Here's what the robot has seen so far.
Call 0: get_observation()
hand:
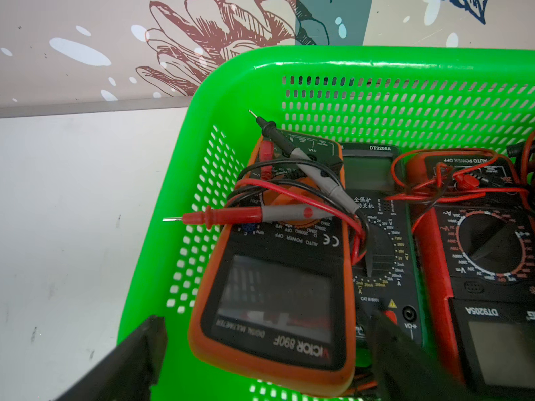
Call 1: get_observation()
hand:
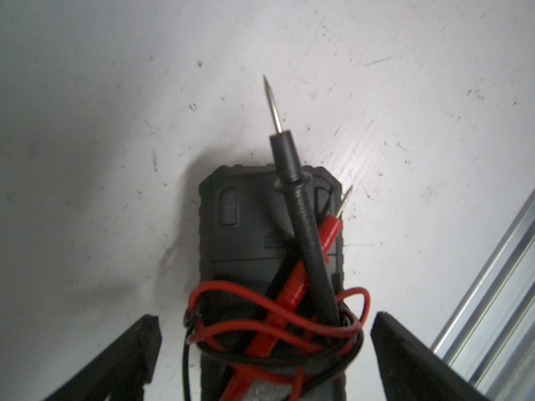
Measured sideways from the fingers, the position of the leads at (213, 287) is two centimetres left.
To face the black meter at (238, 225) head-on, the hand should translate one centimetre left and four centimetres up.
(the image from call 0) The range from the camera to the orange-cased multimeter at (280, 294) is twelve centimetres.
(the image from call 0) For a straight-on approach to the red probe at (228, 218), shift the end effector two centimetres left and two centimetres up.
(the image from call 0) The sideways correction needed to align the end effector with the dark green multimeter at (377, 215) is ten centimetres right.
